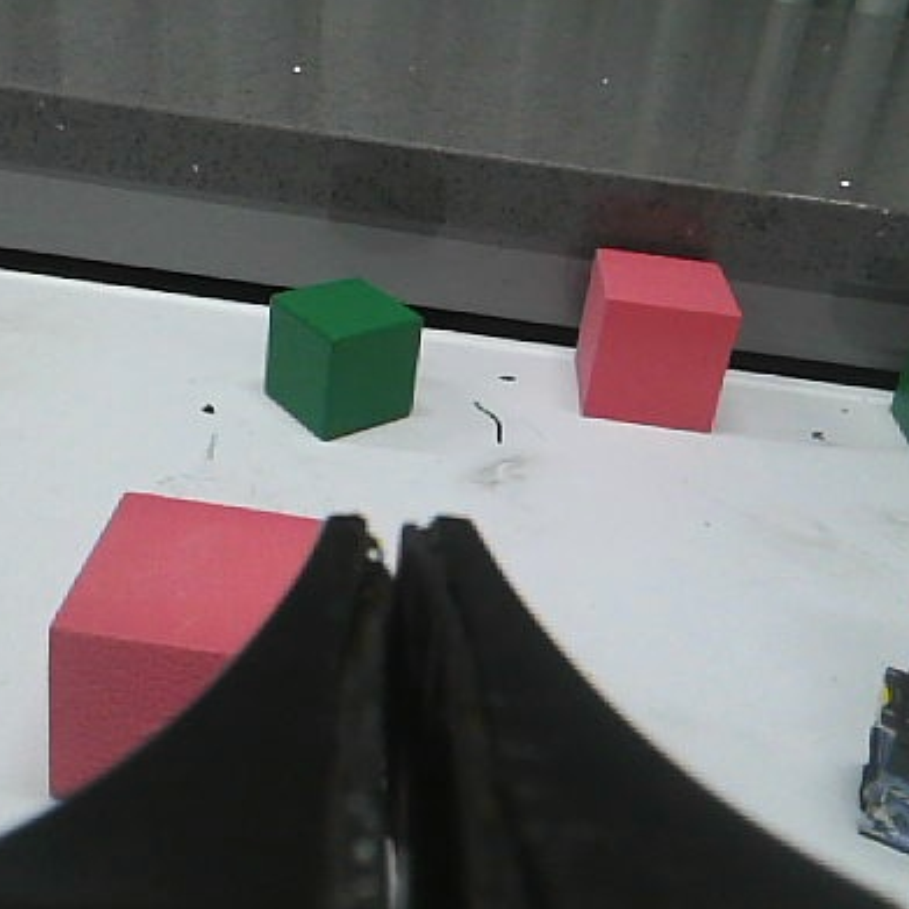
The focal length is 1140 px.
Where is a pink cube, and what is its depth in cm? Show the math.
Location: (659, 326)
Edge pixels: (646, 421), (669, 258)
Size in pixels = √((669 − 646)² + (421 − 258)²) = 165 px
Actual size ≈ 7.9 cm
Depth = focal length × actual size ÷ size in pixels = 1140 × 7.9 ÷ 165 = 54.6 cm
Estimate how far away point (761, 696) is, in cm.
37.2
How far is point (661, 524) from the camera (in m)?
0.45
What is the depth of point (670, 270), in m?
0.53
